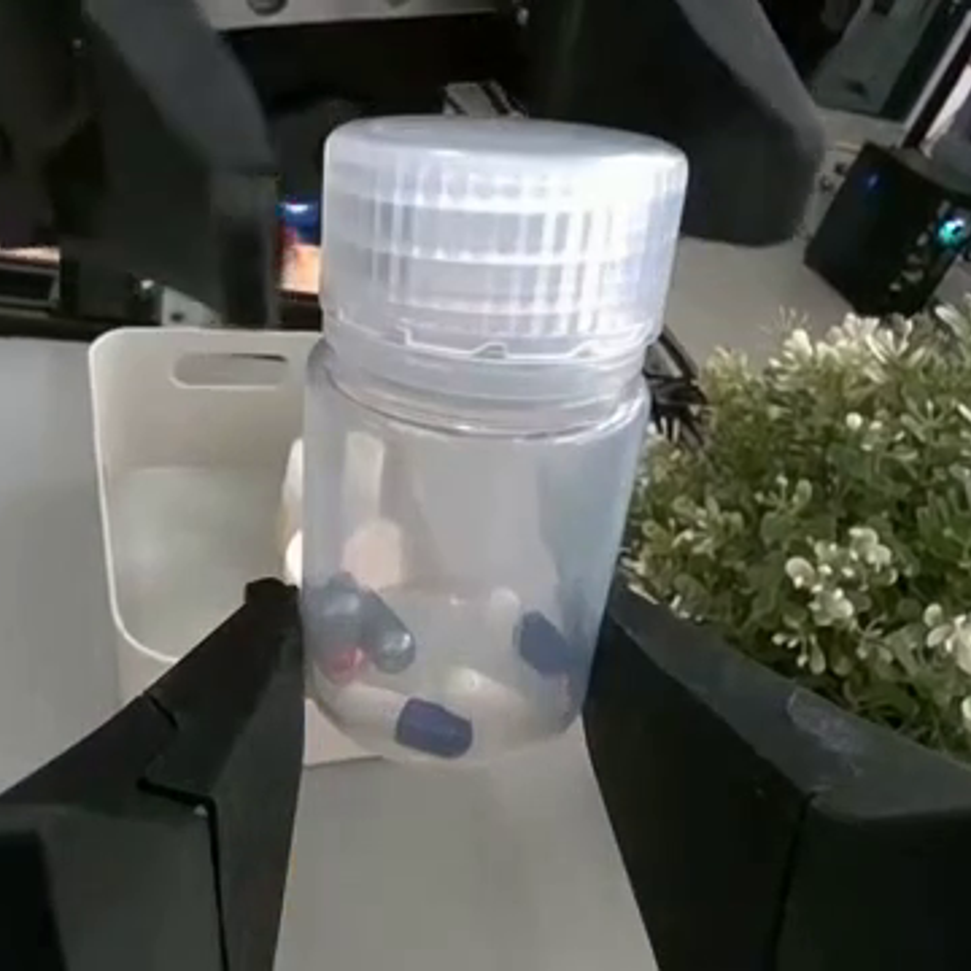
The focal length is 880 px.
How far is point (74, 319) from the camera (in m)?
0.512
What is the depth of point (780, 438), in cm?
26.0
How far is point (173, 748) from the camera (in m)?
0.066
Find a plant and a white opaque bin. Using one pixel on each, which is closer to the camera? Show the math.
Plant: at (950, 538), depth ≈ 23.2 cm
White opaque bin: at (195, 389), depth ≈ 41.8 cm
Compare the depths: 23.2 < 41.8
Closer to the camera: plant
